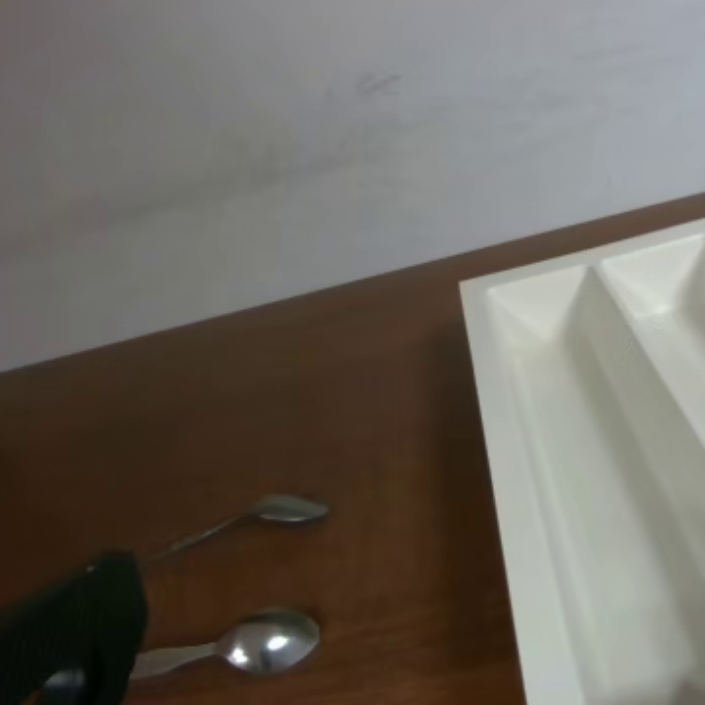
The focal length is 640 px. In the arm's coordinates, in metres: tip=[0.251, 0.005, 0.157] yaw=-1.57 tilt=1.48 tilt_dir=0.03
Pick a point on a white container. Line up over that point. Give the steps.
White container: at (606, 451)
Spot straight below the gripper: below the picture
Gap right in the picture ~ 0.047 m
Gap up in the picture ~ 0.210 m
Picture right, in the arm's axes = (cos(yaw), sin(yaw)) = (cos(-1.57), sin(-1.57)) = (0.001, -1.000)
Picture up, in the arm's axes = (-sin(yaw), cos(yaw)) = (1.000, 0.001)
Move = gap right * picture right + gap up * picture up = 0.047 * (0.001, -1.000) + 0.210 * (1.000, 0.001) = (0.210, -0.047) m
New position = tip + move = (0.251, 0.005) + (0.210, -0.047) = (0.461, -0.042) m
Length of the move = sqrt(0.210**2 + (-0.047)**2) = 0.215 m
Already lined up (within 0.02 m)? 0.215 >= 0.02, so no
